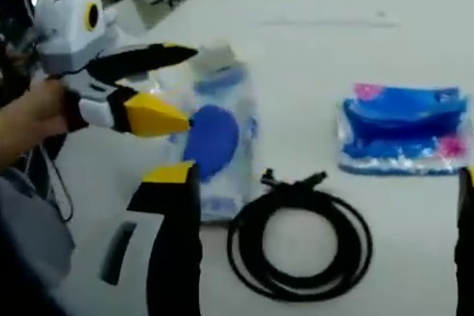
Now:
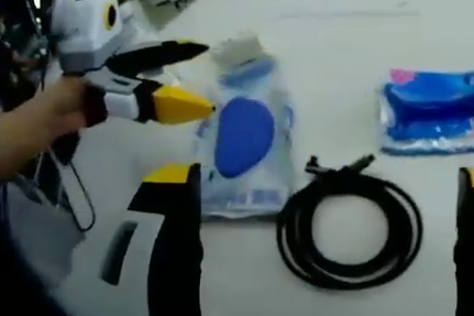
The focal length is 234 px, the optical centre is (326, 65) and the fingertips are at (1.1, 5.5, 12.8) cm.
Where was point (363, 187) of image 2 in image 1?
[314, 203]
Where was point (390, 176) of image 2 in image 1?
[343, 193]
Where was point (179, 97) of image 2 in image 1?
[152, 107]
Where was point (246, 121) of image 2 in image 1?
[214, 129]
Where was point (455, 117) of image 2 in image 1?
[419, 137]
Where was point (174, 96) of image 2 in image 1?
[147, 105]
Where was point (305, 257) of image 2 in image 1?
[254, 264]
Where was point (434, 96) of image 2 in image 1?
[399, 114]
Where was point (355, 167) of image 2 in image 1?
[308, 183]
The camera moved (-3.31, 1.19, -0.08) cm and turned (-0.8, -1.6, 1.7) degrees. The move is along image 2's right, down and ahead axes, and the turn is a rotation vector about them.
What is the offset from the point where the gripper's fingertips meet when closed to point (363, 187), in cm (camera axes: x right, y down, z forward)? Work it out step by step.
In image 1: (314, 203)
Lens distortion: too large to triangulate
Depth by eye ≈ 17.9 cm
Right of the camera ≈ 3.2 cm
Down from the camera ≈ 10.4 cm
From the fingertips = (right, down, depth) - fingertips = (3.2, 10.4, 17.9) - (1.1, 5.5, 12.8) = (2.1, 4.9, 5.1) cm
Between the fingers? no
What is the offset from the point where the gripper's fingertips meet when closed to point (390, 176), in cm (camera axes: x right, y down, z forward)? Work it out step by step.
In image 1: (343, 193)
Lens distortion: too large to triangulate
Depth by eye ≈ 19.1 cm
Right of the camera ≈ 5.9 cm
Down from the camera ≈ 10.1 cm
From the fingertips = (right, down, depth) - fingertips = (5.9, 10.1, 19.1) - (1.1, 5.5, 12.8) = (4.8, 4.6, 6.3) cm
Between the fingers? no
